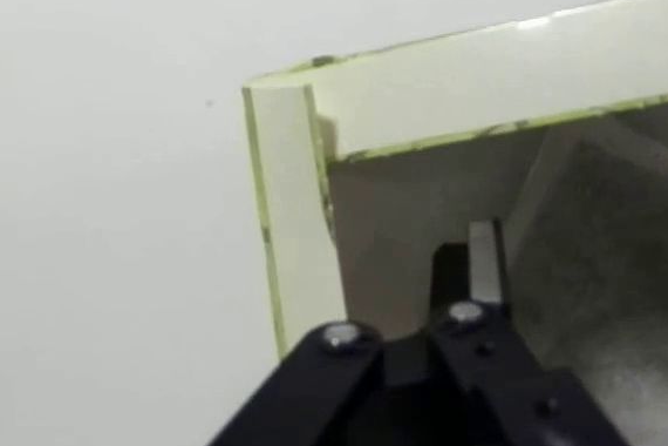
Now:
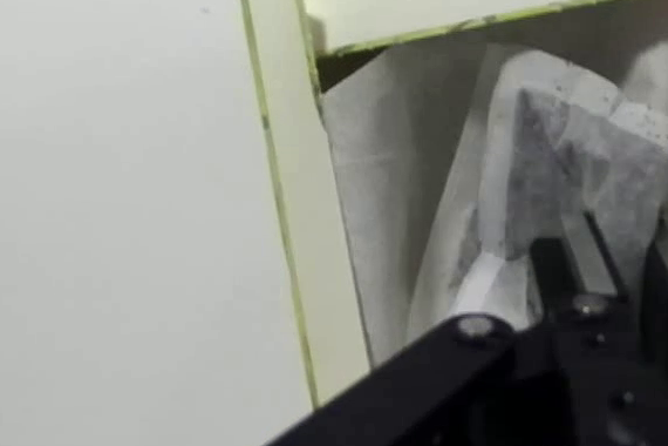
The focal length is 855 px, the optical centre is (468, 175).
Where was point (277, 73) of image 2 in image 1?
[281, 181]
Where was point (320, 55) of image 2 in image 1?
[331, 162]
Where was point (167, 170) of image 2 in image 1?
[164, 272]
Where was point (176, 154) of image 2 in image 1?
[175, 254]
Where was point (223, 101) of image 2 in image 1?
[227, 199]
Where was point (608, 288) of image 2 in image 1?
on the gripper
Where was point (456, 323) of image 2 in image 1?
on the gripper
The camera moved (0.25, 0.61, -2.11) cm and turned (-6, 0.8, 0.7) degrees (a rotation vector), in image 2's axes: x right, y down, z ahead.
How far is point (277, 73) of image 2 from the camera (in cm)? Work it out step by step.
Match in image 1: (281, 181)
Lens distortion: small
Corrected for the turn = (281, 181) rotated by (6, -0.8, -0.7) degrees = (267, 93)
Disparity in y = 93 - 73 = 20 px
Pixels from centre = 93 - 175 = -82 px
Depth = (focal length · move down - pixels from centre · move ahead) / disparity = (855 · 0.61 - (-82) · (-2.11)) / 20 = (521.55 - 173.02) / 20 = 348.53 / 20 = 17.4 cm
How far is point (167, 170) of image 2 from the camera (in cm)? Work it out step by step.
Match in image 1: (164, 272)
Lens distortion: small
Corrected for the turn = (164, 272) rotated by (6, -0.8, -0.7) degrees = (153, 186)
Disparity in y = 186 - 170 = 16 px
Pixels from centre = 186 - 175 = 11 px
Depth = (focal length · move down - pixels from centre · move ahead) / disparity = (855 · 0.61 - 11 · (-2.11)) / 16 = (521.55 - (-23.21)) / 16 = 544.76 / 16 = 34.0 cm
